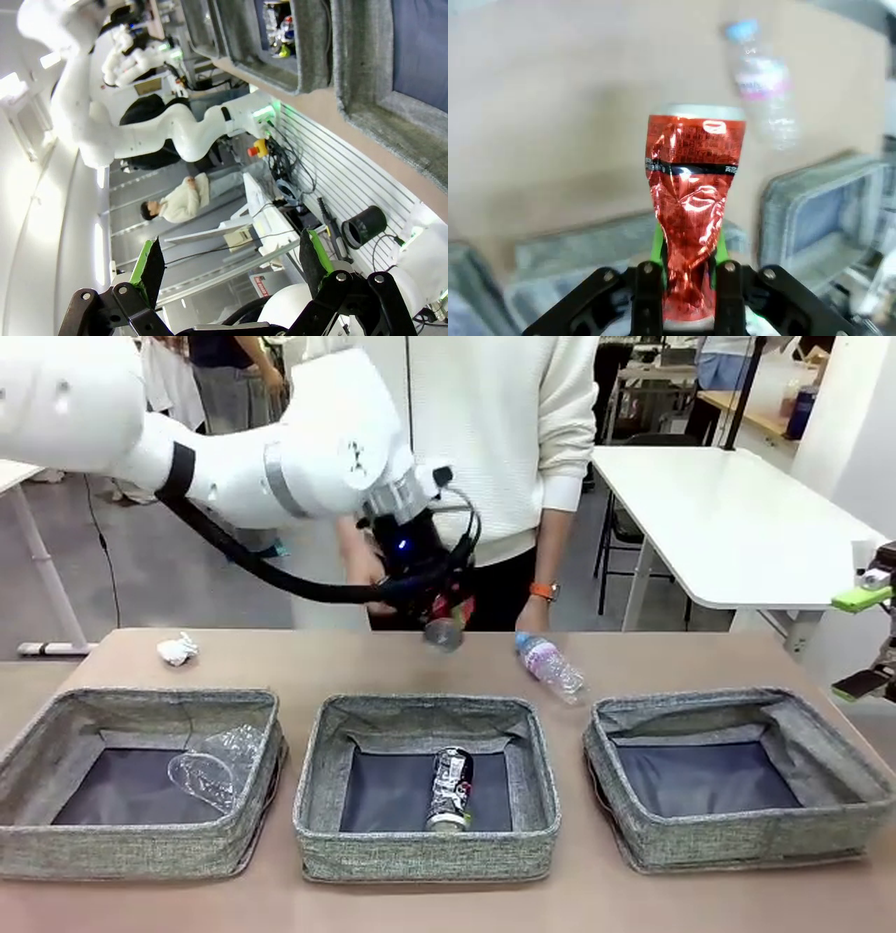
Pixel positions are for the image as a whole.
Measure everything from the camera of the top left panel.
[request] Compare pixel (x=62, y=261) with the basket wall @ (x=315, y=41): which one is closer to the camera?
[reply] That would be the basket wall @ (x=315, y=41).
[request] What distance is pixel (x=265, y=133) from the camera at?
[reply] The camera is 99.1 cm from pixel (x=265, y=133).
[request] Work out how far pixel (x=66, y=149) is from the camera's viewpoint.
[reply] Somewhere near 304.8 cm.
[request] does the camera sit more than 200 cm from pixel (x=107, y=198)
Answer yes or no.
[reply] yes
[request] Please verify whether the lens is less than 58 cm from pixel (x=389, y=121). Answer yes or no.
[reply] yes
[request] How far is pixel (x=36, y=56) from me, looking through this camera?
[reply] The camera is 262.0 cm from pixel (x=36, y=56).
